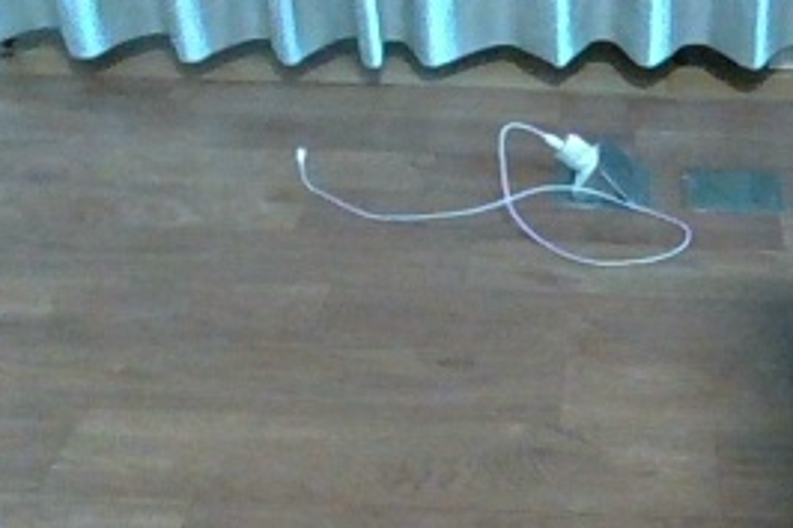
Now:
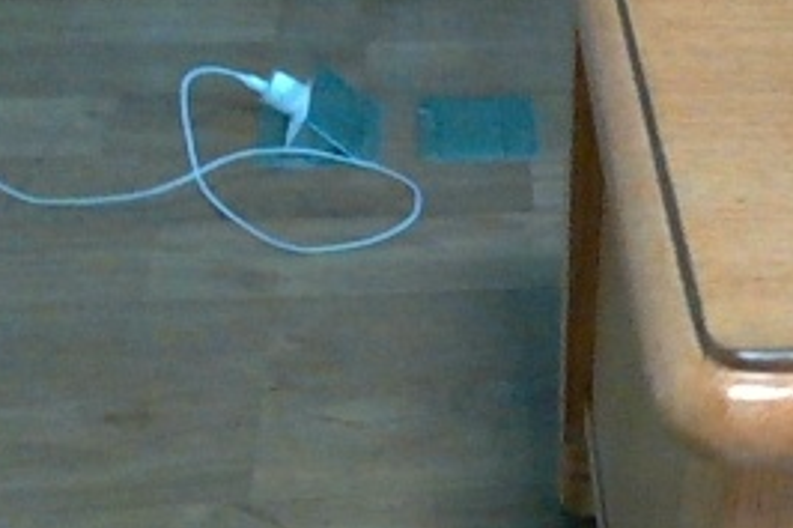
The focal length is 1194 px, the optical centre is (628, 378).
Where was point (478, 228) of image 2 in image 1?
[740, 258]
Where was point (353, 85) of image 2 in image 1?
[628, 154]
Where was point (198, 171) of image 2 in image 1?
[508, 198]
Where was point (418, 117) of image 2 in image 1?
[682, 181]
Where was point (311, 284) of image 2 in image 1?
[601, 287]
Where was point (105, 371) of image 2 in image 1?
[437, 332]
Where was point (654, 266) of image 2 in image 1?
out of view
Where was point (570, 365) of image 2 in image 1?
out of view
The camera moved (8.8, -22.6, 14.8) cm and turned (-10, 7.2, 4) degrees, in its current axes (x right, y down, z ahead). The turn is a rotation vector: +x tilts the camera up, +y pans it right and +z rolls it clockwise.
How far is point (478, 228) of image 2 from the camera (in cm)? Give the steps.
Same point in image 1: (740, 258)
Lens distortion: small
Corrected for the turn = (740, 258) rotated by (10, -7.2, -4) degrees = (574, 40)
Shift in y = 40 - 228 = -188 px
Pixels from centre = 40 - 378 = -338 px
Depth = (focal length × move down - pixels from centre × move ahead) / shift = (1194 × (-22.6) - (-338) × 14.8) / (-188) = (-26984.4 - (-5002.4)) / (-188) = -21982 / (-188) = 116.9 cm
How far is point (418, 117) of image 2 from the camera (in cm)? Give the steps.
Same point in image 1: (682, 181)
Lens distortion: small
Corrected for the turn = (682, 181) rotated by (10, -7.2, -4) degrees = (508, -41)
Shift in y = -41 - 117 = -158 px
Pixels from centre = -41 - 378 = -419 px
Depth = (focal length × move down - pixels from centre × move ahead) / shift = (1194 × (-22.6) - (-419) × 14.8) / (-158) = (-26984.4 - (-6201.2)) / (-158) = -20783.2 / (-158) = 131.5 cm
